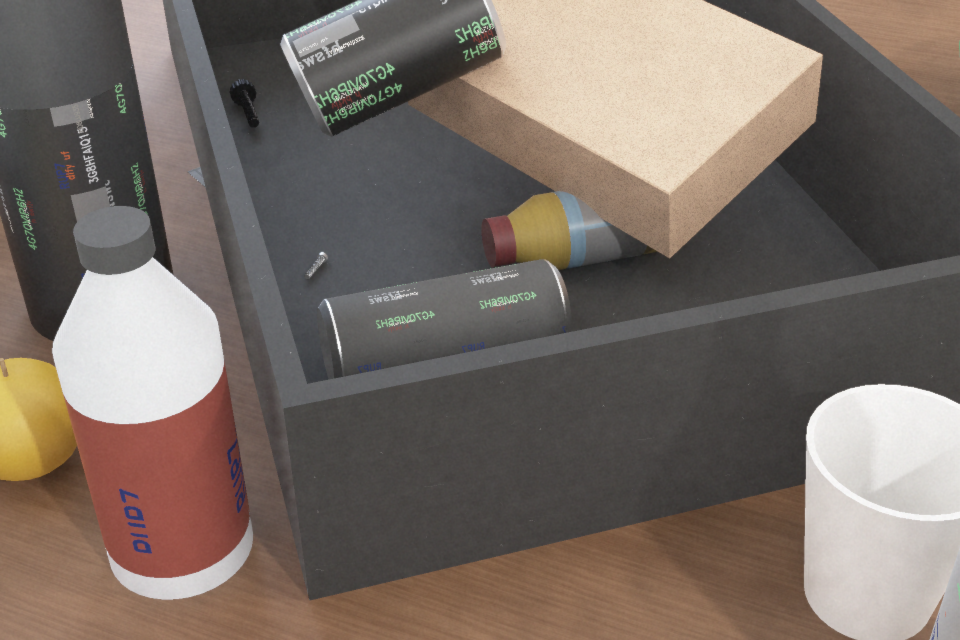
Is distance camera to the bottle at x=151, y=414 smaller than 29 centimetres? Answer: no
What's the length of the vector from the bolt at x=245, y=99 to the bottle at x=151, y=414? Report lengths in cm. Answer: 46.8
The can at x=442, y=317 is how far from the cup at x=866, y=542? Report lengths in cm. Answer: 25.5
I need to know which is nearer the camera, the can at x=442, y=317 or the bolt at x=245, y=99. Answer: can
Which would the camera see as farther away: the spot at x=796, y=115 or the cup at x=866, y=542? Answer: spot at x=796, y=115
